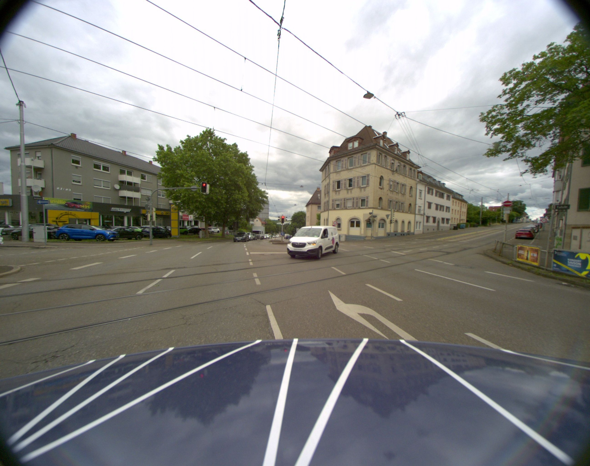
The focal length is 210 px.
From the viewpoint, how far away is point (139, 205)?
40798 millimetres

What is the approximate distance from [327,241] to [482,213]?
93.5 meters

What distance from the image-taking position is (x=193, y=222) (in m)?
60.9

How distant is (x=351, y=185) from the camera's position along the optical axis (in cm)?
3245

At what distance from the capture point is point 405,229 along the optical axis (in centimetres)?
3600

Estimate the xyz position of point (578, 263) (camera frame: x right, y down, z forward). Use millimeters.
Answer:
(10857, 1094, 7969)

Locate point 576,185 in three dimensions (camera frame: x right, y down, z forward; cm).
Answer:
(1913, -342, 1412)

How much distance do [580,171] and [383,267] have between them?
16792mm

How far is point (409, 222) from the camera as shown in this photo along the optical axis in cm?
3663

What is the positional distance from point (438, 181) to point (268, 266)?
52.9m

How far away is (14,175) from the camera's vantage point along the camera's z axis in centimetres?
3142

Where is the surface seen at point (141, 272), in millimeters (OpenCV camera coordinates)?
(-5813, 1412, 7788)

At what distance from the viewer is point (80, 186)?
32.2 m

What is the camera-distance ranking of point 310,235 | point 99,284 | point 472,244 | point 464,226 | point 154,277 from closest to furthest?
point 99,284 < point 154,277 < point 310,235 < point 472,244 < point 464,226

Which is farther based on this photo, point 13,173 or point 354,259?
point 13,173

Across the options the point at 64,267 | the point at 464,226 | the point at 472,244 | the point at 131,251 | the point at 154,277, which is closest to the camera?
the point at 154,277

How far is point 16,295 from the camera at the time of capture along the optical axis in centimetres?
519

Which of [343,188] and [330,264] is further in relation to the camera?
[343,188]

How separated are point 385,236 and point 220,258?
26.8 meters

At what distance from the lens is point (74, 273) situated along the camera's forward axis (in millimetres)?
7579

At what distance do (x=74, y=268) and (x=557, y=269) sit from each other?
20008mm

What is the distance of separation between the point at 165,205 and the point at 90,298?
5087cm

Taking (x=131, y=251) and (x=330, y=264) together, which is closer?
(x=330, y=264)
